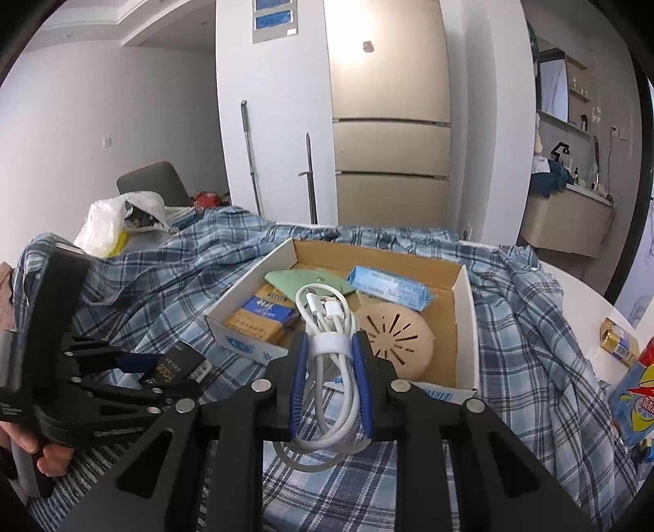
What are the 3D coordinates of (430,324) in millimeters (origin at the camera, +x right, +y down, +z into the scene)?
(114, 56, 255)

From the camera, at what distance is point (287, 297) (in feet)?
0.894

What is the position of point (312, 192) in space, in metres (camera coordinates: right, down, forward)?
(-0.074, -0.450, 1.359)

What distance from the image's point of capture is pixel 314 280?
0.995 ft

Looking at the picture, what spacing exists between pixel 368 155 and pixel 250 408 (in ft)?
3.677

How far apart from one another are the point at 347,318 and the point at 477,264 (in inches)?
11.26

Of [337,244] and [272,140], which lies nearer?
[337,244]

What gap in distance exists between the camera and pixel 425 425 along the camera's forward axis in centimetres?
5.8

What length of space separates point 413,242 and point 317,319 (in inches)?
12.26

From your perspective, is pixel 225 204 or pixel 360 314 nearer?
pixel 360 314

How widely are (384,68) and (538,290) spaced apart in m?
1.036

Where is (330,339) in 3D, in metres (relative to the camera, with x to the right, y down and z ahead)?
(0.002, 0.032, 0.118)

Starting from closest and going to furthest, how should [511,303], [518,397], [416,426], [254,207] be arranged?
[416,426], [518,397], [511,303], [254,207]

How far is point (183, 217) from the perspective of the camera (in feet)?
1.744

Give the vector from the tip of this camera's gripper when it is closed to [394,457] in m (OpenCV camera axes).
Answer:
(0.048, 0.096, 0.011)

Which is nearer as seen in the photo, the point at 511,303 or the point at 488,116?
the point at 511,303

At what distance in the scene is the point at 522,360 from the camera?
19.1 cm

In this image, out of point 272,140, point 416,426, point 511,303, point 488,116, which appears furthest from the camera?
point 272,140

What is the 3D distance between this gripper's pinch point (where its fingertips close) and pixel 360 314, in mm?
94

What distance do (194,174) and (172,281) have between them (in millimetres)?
3118

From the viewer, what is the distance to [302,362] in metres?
0.099

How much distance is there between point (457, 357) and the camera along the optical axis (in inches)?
8.35

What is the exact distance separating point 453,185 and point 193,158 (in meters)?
2.958

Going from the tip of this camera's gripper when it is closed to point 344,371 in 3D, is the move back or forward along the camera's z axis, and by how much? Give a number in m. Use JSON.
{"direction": "back", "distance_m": 0.021}

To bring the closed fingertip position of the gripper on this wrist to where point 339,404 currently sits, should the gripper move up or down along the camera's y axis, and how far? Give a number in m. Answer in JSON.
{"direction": "down", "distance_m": 0.071}

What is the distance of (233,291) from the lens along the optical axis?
253mm

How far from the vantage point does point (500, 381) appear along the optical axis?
0.180 m
